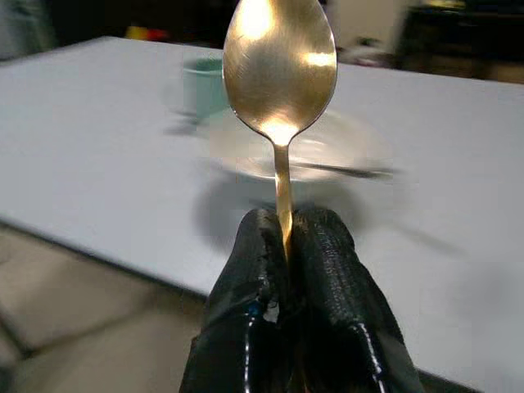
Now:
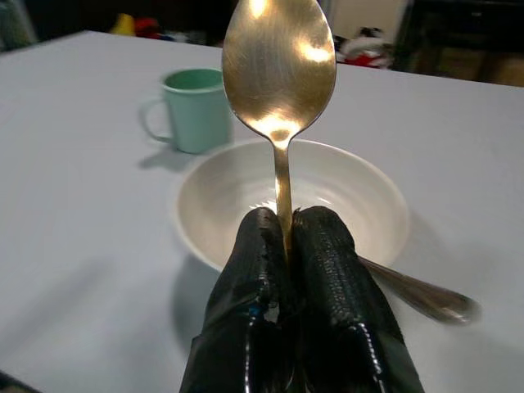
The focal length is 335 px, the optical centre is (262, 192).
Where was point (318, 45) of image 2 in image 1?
moved
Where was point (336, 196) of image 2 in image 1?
[329, 146]
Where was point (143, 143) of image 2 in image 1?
[165, 118]
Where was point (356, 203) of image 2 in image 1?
[344, 149]
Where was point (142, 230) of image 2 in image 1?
[168, 175]
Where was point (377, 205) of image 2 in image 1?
[361, 148]
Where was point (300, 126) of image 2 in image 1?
moved
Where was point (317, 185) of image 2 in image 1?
[313, 138]
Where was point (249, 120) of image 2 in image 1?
moved
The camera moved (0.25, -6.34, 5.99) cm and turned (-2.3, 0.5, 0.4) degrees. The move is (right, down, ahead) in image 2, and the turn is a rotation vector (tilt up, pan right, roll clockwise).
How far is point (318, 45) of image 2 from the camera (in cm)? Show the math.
Same point in image 1: it moved, so can't triangulate
Depth ≈ 12.0 cm
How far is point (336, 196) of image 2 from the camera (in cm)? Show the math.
Same point in image 1: (329, 146)
Lens distortion: small
Corrected for the turn = (329, 146) rotated by (2.3, -0.5, -0.4) degrees = (326, 132)
Parallax in y = 132 - 196 = -64 px
Pixels from centre = 132 - 192 = -60 px
Depth = (focal length · move down - pixels from centre · move ahead) / parallax = (335 · (-6.34) - (-60) · 5.99) / (-64) = (-2123.9 - (-359.4)) / (-64) = -1764.5 / (-64) = 27.6 cm
